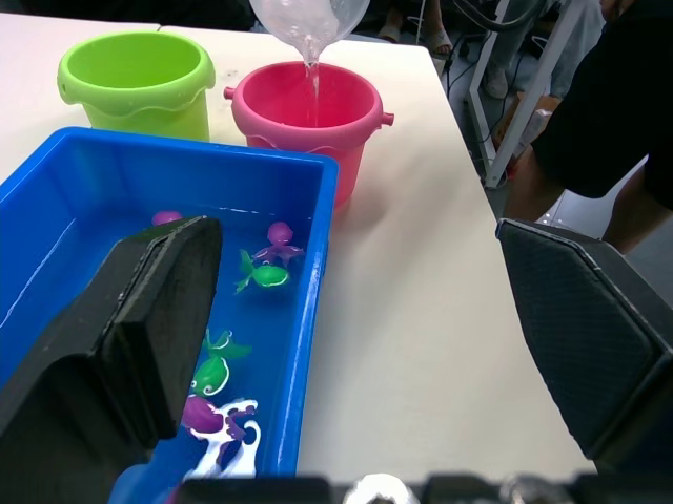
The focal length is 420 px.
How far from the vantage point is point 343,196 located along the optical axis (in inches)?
13.35

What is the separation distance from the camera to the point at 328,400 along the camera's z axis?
0.24 m

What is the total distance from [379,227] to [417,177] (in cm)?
8.7

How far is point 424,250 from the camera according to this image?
0.34 m

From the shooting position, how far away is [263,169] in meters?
0.29

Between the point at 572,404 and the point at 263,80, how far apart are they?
0.32m

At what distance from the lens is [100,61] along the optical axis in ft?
1.11

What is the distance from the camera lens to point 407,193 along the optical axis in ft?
1.26

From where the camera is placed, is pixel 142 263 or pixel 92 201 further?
pixel 92 201

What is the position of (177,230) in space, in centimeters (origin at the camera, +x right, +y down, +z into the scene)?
(-2.9, -0.4, 7.5)

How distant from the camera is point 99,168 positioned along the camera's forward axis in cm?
28.9

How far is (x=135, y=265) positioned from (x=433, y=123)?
1.500 feet

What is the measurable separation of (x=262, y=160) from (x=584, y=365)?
24.8cm

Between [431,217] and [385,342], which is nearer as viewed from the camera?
[385,342]

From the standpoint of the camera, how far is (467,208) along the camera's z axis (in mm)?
378

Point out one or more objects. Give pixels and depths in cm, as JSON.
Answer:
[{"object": "fish", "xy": [264, 276], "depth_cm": 27.4}]

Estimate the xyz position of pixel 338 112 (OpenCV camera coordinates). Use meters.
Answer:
(0.000, -0.119, 0.355)

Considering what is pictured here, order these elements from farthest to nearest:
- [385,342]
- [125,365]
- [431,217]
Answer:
1. [431,217]
2. [385,342]
3. [125,365]
